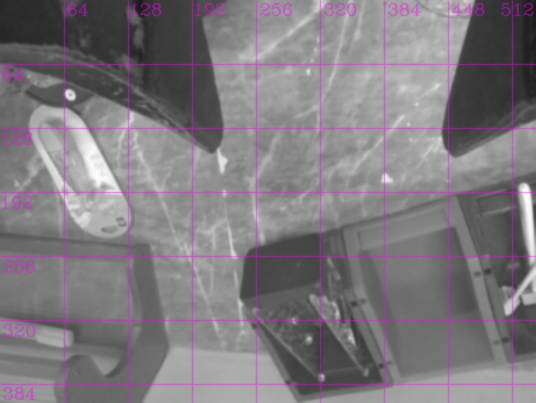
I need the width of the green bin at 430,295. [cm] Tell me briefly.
I'd put it at 11.8 cm.
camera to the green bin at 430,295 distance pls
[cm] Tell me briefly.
47.4 cm, roughly.
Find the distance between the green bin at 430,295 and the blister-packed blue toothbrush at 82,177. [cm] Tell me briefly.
It comes to 42.4 cm.
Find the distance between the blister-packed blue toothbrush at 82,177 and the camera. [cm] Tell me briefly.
It's 44.1 cm away.
